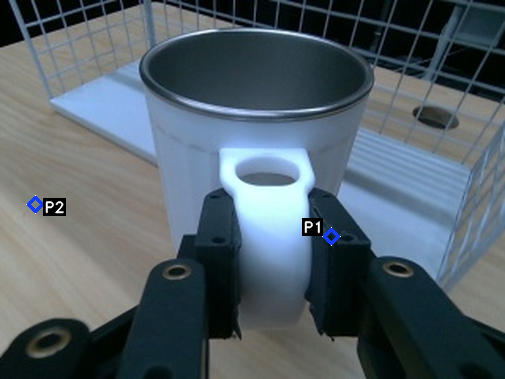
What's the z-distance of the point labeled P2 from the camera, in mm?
269 mm.
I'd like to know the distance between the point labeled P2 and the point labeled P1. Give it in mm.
274 mm.
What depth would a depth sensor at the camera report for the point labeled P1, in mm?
75 mm.
